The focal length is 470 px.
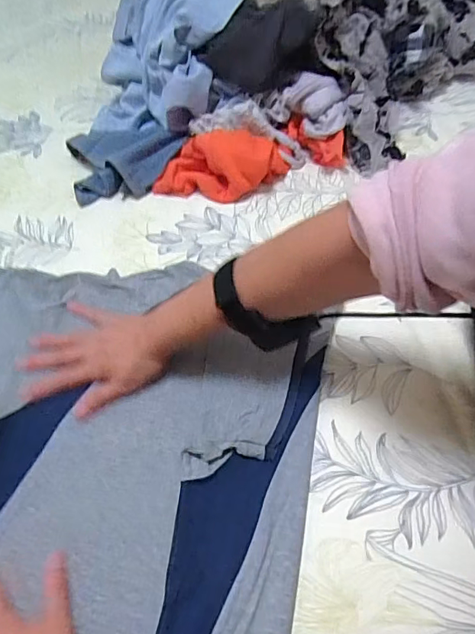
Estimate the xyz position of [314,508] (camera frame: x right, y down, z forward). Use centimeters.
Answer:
(6.7, 16.7, 42.6)

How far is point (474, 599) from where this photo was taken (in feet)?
1.314

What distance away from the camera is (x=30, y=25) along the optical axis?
98.5 cm

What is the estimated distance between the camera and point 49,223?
638 mm

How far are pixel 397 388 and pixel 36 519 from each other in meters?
0.364

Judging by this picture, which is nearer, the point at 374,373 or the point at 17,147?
the point at 374,373

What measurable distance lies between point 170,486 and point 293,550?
12.0 centimetres

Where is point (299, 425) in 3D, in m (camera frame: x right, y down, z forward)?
(0.058, 0.102, 0.457)

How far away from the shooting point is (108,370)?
19.03 inches

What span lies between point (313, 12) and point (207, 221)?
320 millimetres

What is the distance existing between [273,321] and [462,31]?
2.128ft

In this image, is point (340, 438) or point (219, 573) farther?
point (340, 438)

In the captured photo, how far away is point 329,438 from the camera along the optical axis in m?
0.458

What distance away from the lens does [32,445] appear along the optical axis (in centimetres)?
46.8

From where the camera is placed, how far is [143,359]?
0.470 m

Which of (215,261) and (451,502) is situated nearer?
(451,502)

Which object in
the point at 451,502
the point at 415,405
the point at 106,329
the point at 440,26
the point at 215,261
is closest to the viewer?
the point at 451,502

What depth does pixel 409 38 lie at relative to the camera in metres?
0.671

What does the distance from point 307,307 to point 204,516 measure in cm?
20.5

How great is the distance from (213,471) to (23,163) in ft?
1.885

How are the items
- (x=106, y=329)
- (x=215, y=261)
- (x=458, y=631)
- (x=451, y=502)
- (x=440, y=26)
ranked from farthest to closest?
(x=440, y=26) > (x=215, y=261) > (x=106, y=329) > (x=451, y=502) > (x=458, y=631)

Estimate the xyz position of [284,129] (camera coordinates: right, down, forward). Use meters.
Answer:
(0.068, -0.269, 0.664)

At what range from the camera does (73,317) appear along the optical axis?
547 mm
